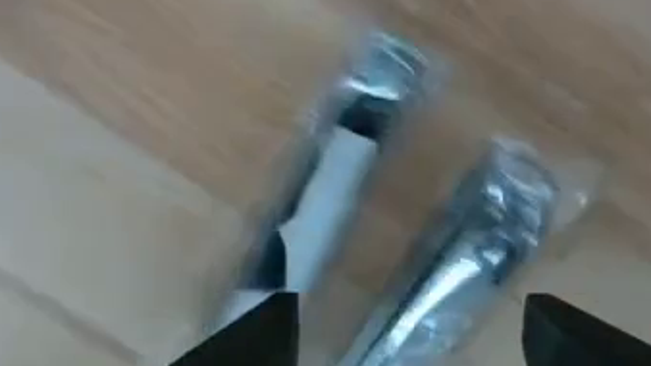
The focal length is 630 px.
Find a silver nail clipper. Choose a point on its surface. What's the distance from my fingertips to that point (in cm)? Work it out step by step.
Where the fingertips would meet: at (415, 318), depth: about 10.9 cm
Silver nail clipper: at (482, 237), depth: about 11.4 cm
Forward = object depth - fingertip depth = 11.4 - 10.9 = 0.5 cm
Right of the fingertips: about 1.3 cm
Down from the fingertips: about -1.4 cm
Straight-line distance = sqrt(forward^2 + right^2 + down^2) = sqrt(0.5^2 + 1.3^2 + (-1.4)^2) = 2.0 cm
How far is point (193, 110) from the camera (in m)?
0.121
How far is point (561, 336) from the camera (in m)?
0.089
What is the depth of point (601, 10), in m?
0.106
